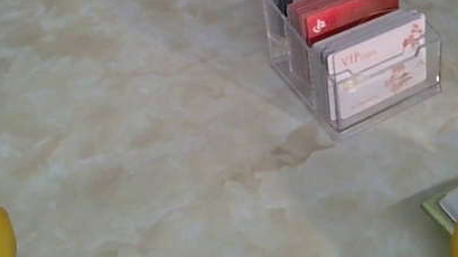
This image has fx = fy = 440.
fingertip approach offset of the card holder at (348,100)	20.5 centimeters
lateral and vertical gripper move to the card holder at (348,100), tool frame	right by 8.4 centimeters and down by 8.3 centimeters
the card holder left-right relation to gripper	right
